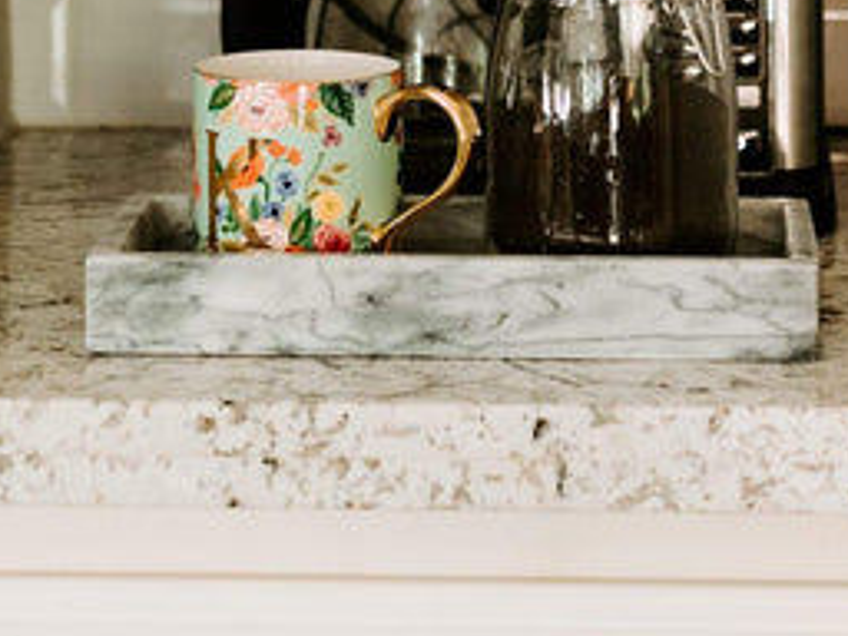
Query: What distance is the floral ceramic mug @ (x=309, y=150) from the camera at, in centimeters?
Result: 192.7 cm
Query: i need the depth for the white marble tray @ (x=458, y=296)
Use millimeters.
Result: 1878 mm
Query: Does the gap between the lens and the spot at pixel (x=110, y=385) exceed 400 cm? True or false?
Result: false
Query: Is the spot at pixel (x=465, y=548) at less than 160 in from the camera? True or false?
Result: true
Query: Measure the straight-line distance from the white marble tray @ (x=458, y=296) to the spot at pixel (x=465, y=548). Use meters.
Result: 0.109 m
